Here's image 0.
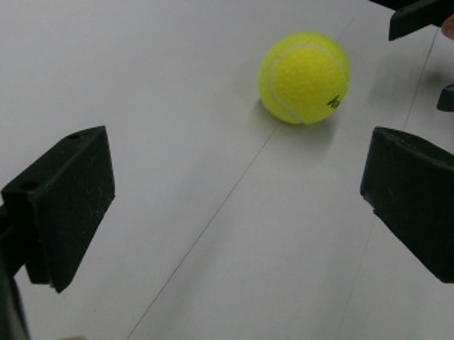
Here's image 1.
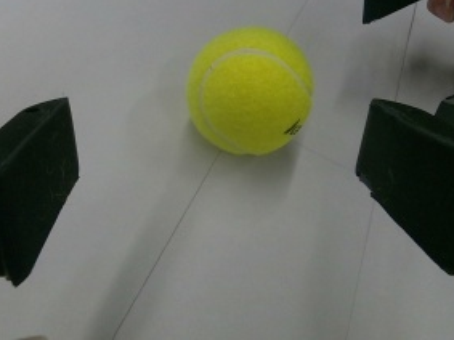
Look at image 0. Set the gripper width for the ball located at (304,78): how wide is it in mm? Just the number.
61
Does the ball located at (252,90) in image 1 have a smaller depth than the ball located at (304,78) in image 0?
Yes.
